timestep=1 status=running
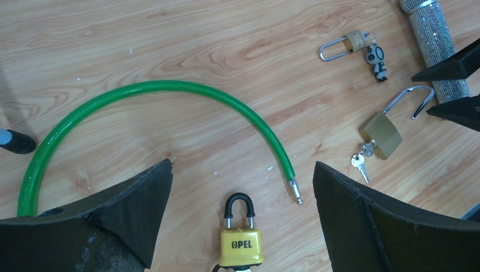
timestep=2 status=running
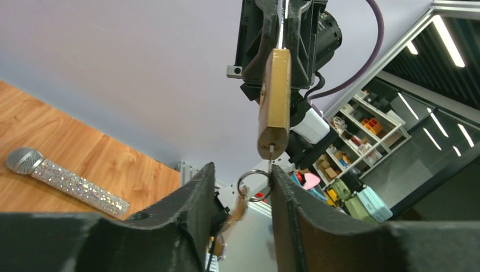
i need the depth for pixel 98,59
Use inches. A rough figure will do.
26 inches
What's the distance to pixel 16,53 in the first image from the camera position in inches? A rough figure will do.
10 inches
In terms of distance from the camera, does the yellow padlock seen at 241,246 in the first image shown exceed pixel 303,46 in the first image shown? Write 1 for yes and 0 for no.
0
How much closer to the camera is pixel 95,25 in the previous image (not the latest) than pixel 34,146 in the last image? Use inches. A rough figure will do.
10 inches
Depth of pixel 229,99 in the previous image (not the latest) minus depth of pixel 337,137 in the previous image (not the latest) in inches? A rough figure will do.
-2 inches
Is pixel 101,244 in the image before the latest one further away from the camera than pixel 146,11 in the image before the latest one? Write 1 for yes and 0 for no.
0
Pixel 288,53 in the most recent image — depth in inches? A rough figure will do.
5 inches
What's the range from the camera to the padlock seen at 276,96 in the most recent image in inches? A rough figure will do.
5 inches
